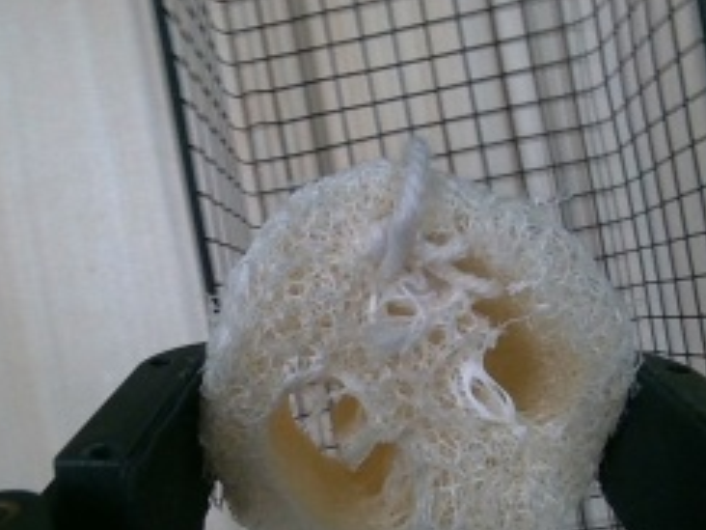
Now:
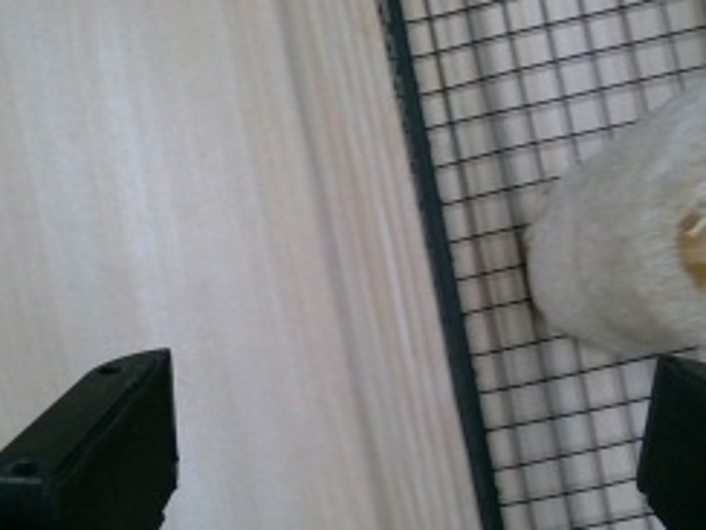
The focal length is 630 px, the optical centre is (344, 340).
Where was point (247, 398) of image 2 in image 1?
hidden
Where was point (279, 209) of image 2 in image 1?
[155, 317]
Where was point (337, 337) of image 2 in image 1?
hidden
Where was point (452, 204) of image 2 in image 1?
hidden
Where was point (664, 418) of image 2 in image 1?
on the gripper
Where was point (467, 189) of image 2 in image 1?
hidden
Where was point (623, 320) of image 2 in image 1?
hidden
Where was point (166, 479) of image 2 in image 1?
on the gripper
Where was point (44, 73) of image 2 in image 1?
out of view
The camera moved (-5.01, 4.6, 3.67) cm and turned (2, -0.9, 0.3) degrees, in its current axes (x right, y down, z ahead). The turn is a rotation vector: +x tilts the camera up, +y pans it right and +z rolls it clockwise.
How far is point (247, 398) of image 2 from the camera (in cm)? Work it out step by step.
In image 1: hidden, so can't triangulate
Depth ≈ 22.4 cm
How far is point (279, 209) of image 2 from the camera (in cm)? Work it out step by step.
In image 1: (155, 317)
Lens distortion: small
With the camera's turn undone = (155, 317) rotated by (-2, 0.9, -0.3) degrees = (166, 340)
Disparity in y = 340 - 209 = 131 px
Pixels from centre = 340 - 340 = 0 px
Depth = (focal length · move down - pixels from centre · move ahead) / disparity = (630 · 4.6 - 0 · 3.67) / 131 = (2898 - 0) / 131 = 2898 / 131 = 22.1 cm
